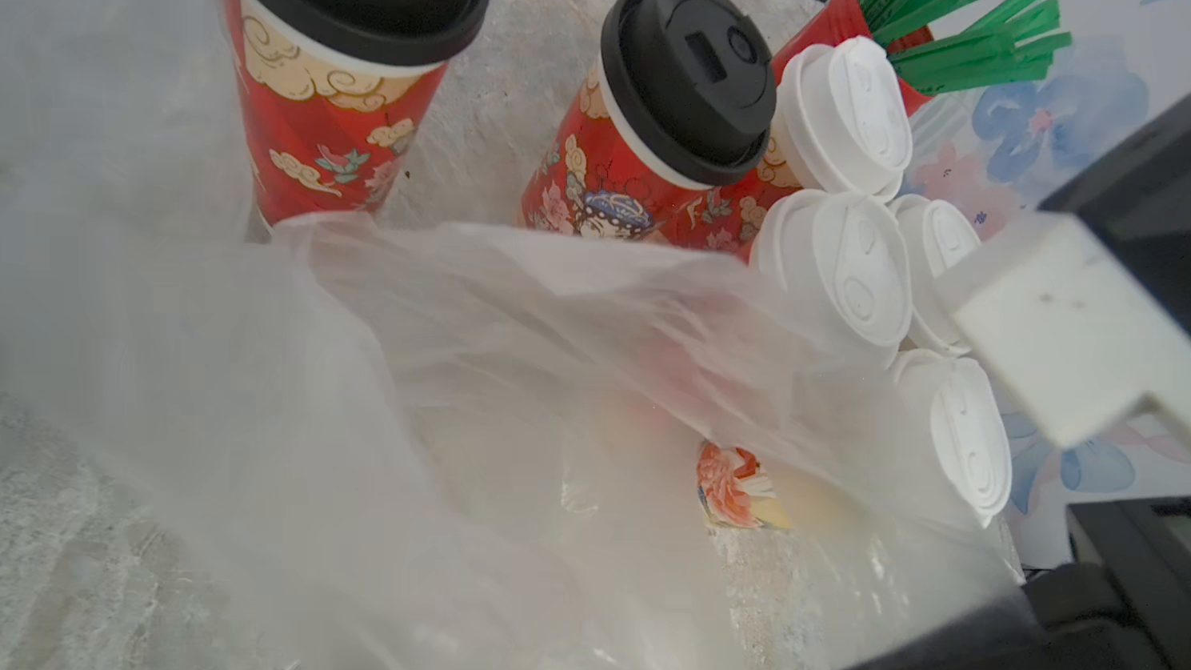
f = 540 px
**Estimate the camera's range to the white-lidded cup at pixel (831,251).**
around 8.9 inches

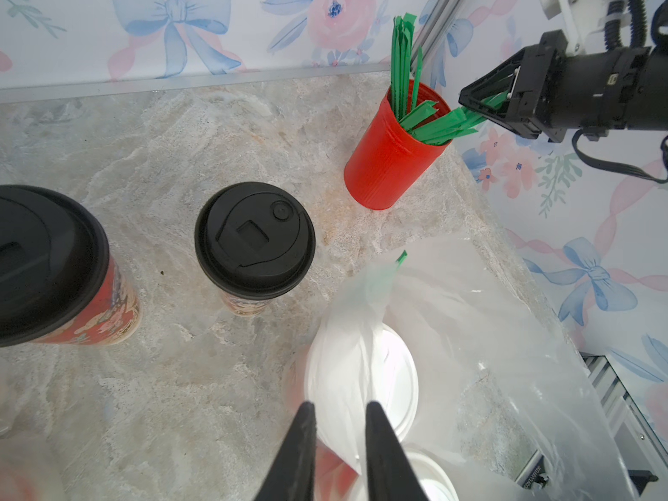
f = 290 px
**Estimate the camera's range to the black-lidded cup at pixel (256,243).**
around 8.1 inches

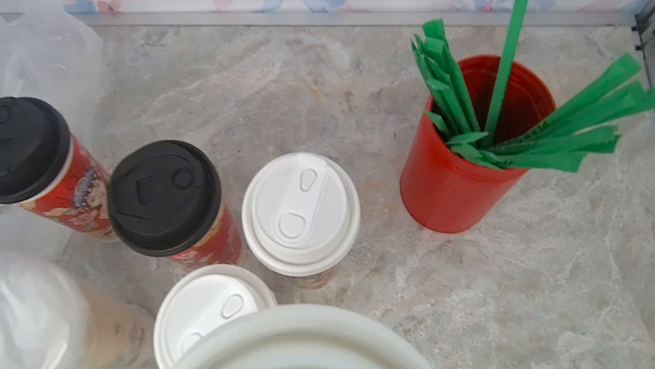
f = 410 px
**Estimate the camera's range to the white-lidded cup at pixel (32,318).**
around 11.3 inches

